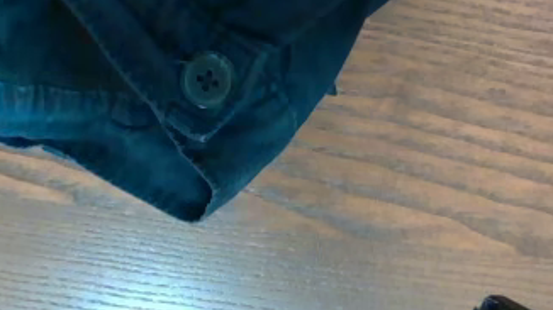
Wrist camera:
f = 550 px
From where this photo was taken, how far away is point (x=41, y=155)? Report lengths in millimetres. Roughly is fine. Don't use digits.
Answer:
Two hundred sixty millimetres
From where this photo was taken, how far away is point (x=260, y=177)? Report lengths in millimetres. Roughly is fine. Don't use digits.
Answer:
Two hundred seventy-three millimetres
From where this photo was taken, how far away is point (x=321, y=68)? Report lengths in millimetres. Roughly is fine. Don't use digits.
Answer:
One hundred eighty-four millimetres
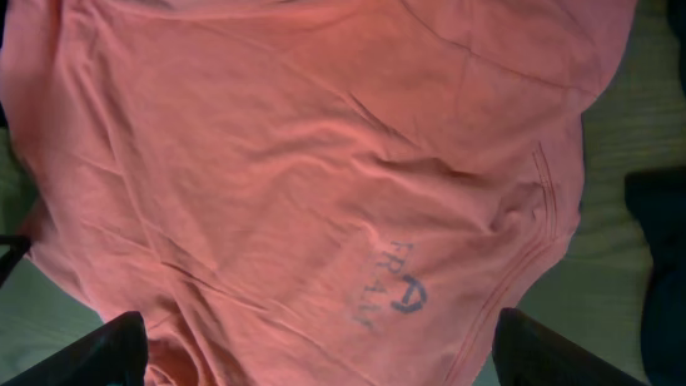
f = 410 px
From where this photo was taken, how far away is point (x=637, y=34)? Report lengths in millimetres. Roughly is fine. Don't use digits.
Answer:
Three hundred forty millimetres
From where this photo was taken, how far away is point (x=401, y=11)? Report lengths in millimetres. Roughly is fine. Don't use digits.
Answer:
Three hundred seventy-three millimetres
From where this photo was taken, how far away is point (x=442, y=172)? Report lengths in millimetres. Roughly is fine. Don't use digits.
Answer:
Three hundred seventy-three millimetres
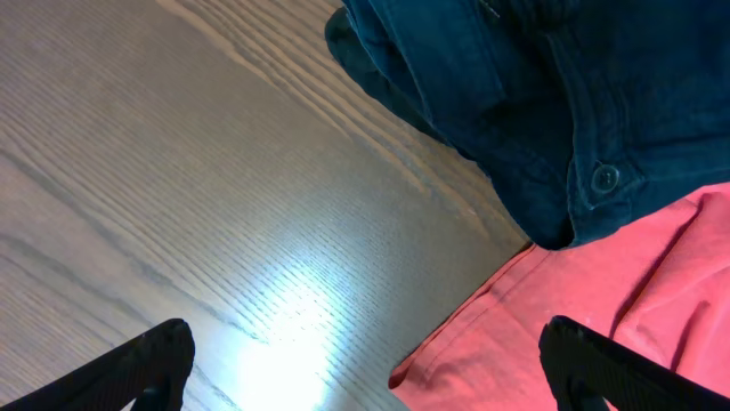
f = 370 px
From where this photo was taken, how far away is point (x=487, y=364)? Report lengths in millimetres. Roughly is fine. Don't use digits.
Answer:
Three hundred five millimetres
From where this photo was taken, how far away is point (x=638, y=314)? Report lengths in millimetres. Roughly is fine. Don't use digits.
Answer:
Two hundred ninety-two millimetres
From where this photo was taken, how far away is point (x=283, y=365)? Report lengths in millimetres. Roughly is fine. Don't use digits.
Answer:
Three hundred nineteen millimetres
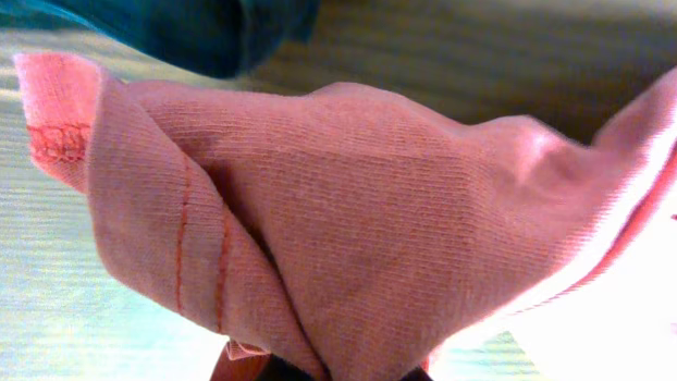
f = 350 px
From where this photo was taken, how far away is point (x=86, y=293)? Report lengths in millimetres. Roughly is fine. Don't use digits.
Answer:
One hundred ninety-three millimetres
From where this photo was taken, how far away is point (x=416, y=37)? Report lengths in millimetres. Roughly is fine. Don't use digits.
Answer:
One hundred eighty-seven millimetres
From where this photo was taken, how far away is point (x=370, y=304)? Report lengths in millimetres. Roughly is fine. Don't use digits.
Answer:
Seventy-eight millimetres
